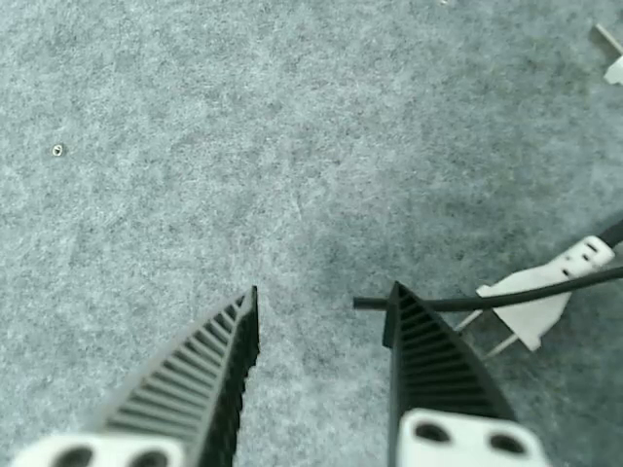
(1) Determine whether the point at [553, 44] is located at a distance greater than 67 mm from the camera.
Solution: Yep.
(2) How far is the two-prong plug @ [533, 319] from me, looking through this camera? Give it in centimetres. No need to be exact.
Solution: 13
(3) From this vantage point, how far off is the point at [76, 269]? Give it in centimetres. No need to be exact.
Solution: 17
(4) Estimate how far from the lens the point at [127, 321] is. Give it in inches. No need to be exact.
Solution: 7
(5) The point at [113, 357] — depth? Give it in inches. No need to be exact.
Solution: 7
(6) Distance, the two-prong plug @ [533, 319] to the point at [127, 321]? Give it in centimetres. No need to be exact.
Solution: 14
